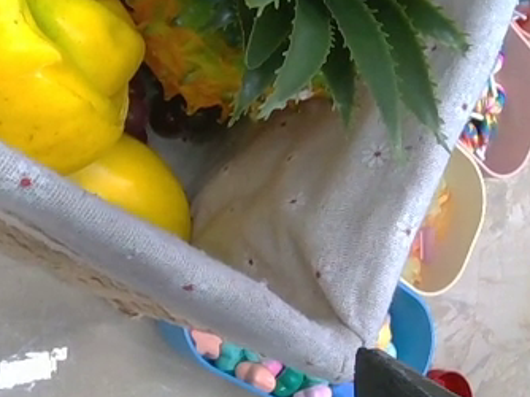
[request] Is the gripper currently to the right of the blue tray at (411, 332), so that it must move left?
[reply] No.
[request] How far ahead of your fingertips is the blue tray at (411, 332), counting only the way the gripper faces? Tell me briefly.
[reply] 15.6 centimeters in the pointing direction.
